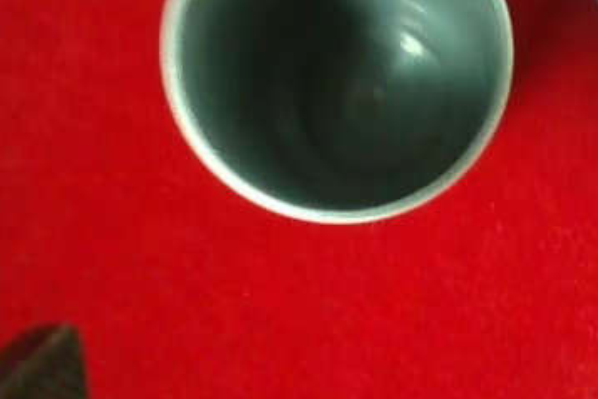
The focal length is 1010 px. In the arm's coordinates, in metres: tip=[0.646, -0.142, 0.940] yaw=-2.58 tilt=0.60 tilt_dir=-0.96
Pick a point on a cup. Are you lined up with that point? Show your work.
Cup: pixel (339, 46)
Where the gripper would land if it went straight down: (467, 347)
Error right in the image ≈ -0.036 m
Error up in the image ≈ 0.087 m
Image right, in the arm's axes = (cos(yaw), sin(yaw)) = (cos(-2.58), sin(-2.58)) = (-0.846, -0.533)
Image up, in the arm's axes = (-sin(yaw), cos(yaw)) = (0.533, -0.846)
Move = error right × image right + error up × image up = -0.036 × (-0.846, -0.533) + 0.087 × (0.533, -0.846) = (0.077, -0.054) m
New position = tip + move = (0.646, -0.142) + (0.077, -0.054) = (0.723, -0.196) m
Length of the move = √(0.077² + (-0.054)²) = 0.094 m
Lined up (within 0.02 m)? 0.094 ≥ 0.02, so no
